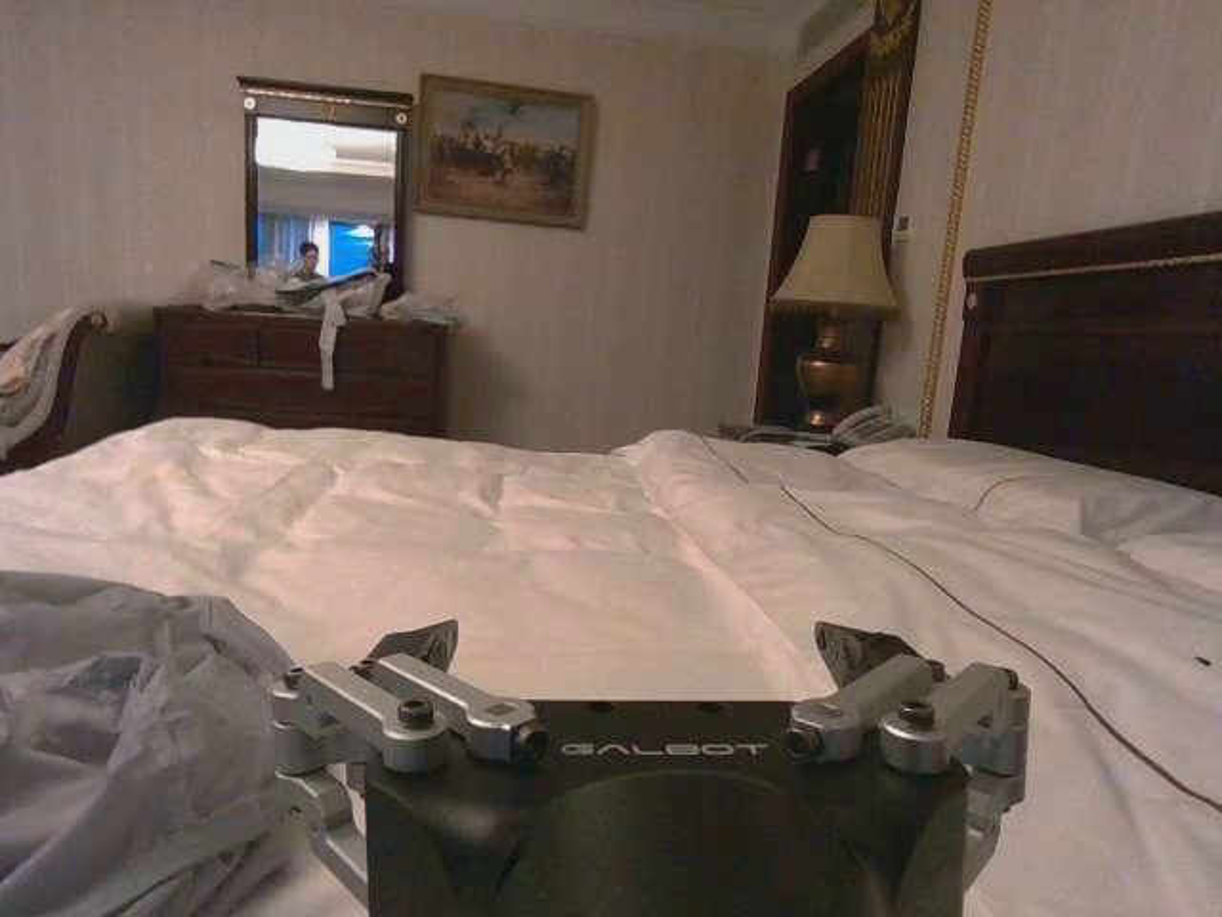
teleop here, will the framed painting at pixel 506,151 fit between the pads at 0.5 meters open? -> nope
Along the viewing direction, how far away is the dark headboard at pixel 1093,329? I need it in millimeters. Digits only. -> 1680
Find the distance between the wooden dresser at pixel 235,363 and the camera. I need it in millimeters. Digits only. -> 3098
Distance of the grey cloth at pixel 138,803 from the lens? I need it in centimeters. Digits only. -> 36.0
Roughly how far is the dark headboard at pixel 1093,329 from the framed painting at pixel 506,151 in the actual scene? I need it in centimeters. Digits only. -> 273.5
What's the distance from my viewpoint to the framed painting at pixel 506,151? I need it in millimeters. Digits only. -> 3576
